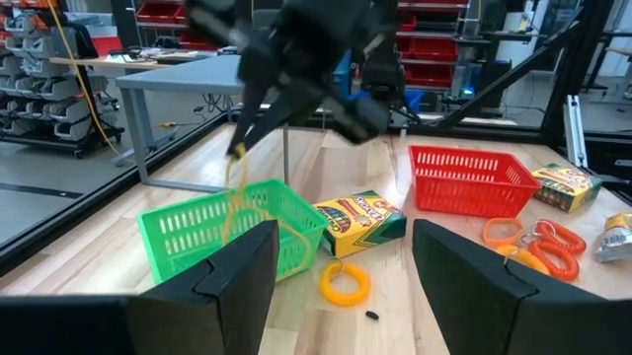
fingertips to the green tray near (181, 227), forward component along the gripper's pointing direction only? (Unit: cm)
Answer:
Approximately 19.4 cm.
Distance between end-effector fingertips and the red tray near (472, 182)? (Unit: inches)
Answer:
Approximately 13.3 in.
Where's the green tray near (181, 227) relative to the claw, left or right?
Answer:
Left.
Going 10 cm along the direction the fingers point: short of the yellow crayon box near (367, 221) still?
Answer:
Yes.
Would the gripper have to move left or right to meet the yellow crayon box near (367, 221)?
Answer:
Right.
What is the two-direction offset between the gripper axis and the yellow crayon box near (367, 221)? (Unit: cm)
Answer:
4.4 cm to the right, 11.0 cm down.
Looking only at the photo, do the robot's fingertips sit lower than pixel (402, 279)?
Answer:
No.
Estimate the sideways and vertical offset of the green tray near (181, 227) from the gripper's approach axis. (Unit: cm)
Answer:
15.2 cm to the left, 10.1 cm down.
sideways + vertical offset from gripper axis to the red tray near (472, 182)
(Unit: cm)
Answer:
17.9 cm to the right, 8.2 cm down.
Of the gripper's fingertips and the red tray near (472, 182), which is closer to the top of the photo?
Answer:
The red tray near (472, 182).
